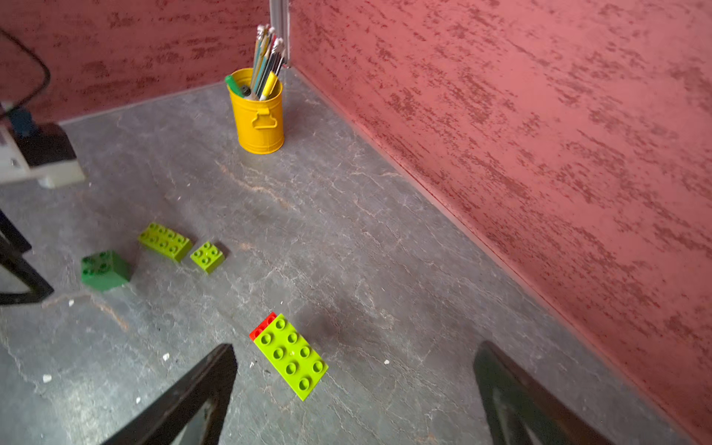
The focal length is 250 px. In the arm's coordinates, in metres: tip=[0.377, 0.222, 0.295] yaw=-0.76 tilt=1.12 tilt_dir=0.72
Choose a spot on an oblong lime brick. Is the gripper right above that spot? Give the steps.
Oblong lime brick: at (166, 242)
Where the gripper would land: (313, 402)
Gap right in the image ≈ -0.231 m
Gap up in the image ≈ 0.172 m
Image right, in the arm's axes = (cos(yaw), sin(yaw)) = (cos(-0.76), sin(-0.76)) = (0.725, -0.689)
Image up, in the arm's axes = (-sin(yaw), cos(yaw)) = (0.689, 0.725)
Move = gap right · image right + gap up · image up = -0.231 · (0.725, -0.689) + 0.172 · (0.689, 0.725) = (-0.049, 0.284) m
New position = tip + move = (0.377, 0.222) + (-0.049, 0.284) = (0.328, 0.506) m
Distance to move = √((-0.049)² + 0.284²) = 0.288 m
Lined up (within 0.02 m)? 0.288 ≥ 0.02, so no
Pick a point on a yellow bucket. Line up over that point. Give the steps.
Yellow bucket: at (260, 120)
Where the gripper would land: (313, 402)
Gap right in the image ≈ -0.140 m
Gap up in the image ≈ 0.382 m
Image right, in the arm's axes = (cos(yaw), sin(yaw)) = (cos(-0.76), sin(-0.76)) = (0.725, -0.689)
Image up, in the arm's axes = (-sin(yaw), cos(yaw)) = (0.689, 0.725)
Move = gap right · image right + gap up · image up = -0.140 · (0.725, -0.689) + 0.382 · (0.689, 0.725) = (0.162, 0.373) m
New position = tip + move = (0.377, 0.222) + (0.162, 0.373) = (0.539, 0.595) m
Distance to move = √(0.162² + 0.373²) = 0.407 m
Lined up to begin with (within 0.02 m)? 0.407 ≥ 0.02, so no
